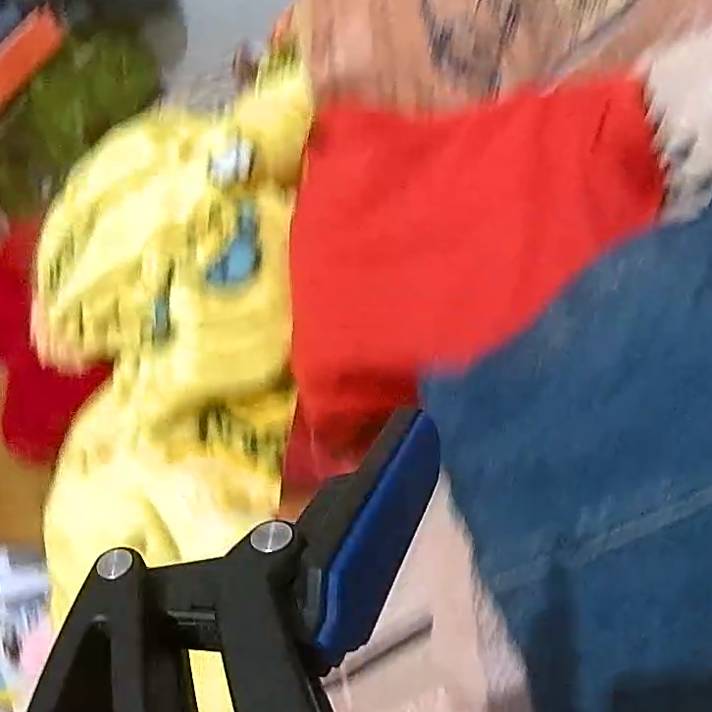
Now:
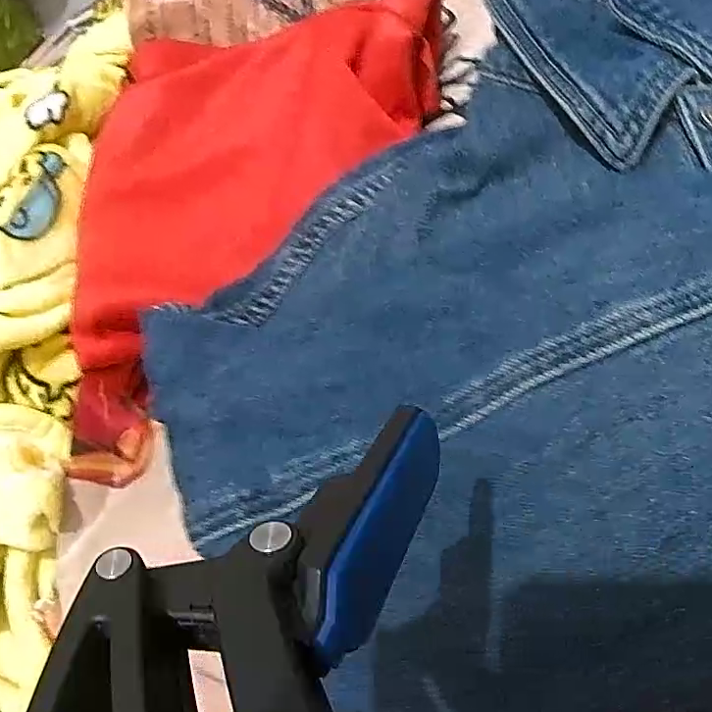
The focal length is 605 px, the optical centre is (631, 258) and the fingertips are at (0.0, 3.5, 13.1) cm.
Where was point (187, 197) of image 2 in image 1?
[417, 262]
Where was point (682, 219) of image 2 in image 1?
out of view
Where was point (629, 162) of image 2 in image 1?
out of view
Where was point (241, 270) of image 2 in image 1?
[499, 336]
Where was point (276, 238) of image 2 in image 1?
[531, 308]
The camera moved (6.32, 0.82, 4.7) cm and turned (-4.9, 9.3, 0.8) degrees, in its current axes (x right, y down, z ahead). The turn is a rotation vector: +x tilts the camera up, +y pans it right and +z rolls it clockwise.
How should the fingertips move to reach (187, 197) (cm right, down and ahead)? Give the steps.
Match in image 1: (417, 262)
Lens distortion: too large to triangulate
Estimated depth ≈ 24.9 cm
Right of the camera ≈ -22.9 cm
Down from the camera ≈ -3.1 cm
From the fingertips = (right, down, depth) − fingertips = (-22.9, -3.1, 24.9) − (0.0, 3.5, 13.1) = (-22.9, -6.6, 11.8) cm
Would closing now pinch that exact spot? no
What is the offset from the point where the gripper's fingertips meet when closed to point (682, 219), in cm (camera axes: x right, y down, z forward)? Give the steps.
Match in image 1: out of view, so can't triangulate
Estimated depth ≈ 21.4 cm
Right of the camera = (x − centre x) × depth ÷ focal length = (682 − 631) × 21.4 ÷ 605 = 1.8 cm
Down from the camera = (y − centre y) × depth ÷ focal length = (219 − 258) × 21.4 ÷ 605 = -1.4 cm
From the fingertips = (right, down, depth) − fingertips = (1.8, -1.4, 21.4) − (0.0, 3.5, 13.1) = (1.8, -4.9, 8.3) cm
Would closing now pinch that exact spot? no
